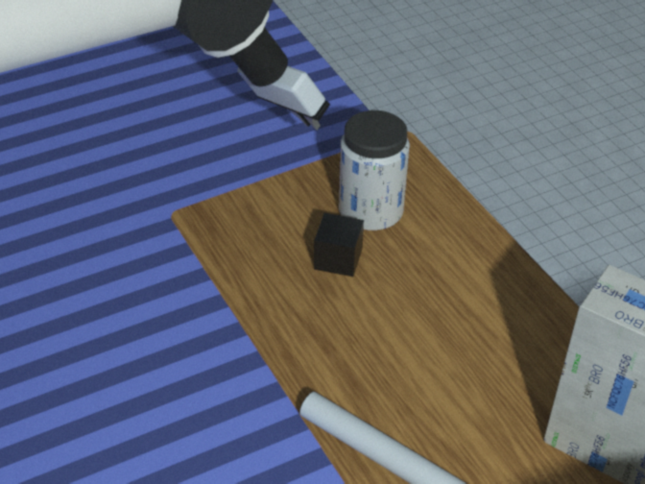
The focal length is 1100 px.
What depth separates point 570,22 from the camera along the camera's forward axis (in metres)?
2.678

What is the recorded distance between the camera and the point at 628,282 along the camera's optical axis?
87.8 cm

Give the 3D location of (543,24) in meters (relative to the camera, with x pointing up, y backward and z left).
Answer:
(0.527, -2.671, -0.536)

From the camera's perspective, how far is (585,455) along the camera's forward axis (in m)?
0.966

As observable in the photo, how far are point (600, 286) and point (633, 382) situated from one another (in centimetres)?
8.1

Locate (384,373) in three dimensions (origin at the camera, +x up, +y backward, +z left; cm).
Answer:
(-12.4, -104.1, -5.9)

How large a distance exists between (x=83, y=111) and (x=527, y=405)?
2.108 ft

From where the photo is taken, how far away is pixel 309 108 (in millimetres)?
1086

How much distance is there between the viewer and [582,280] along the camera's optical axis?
2.065 metres

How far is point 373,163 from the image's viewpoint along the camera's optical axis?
1108mm

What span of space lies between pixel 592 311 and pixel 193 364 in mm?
388

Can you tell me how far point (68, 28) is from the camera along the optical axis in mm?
839

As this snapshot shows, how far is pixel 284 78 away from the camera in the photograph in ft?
3.521

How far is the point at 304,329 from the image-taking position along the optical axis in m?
1.078

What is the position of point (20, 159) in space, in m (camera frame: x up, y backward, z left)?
(0.094, -1.254, 0.346)

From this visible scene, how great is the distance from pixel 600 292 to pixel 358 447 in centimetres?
25.2
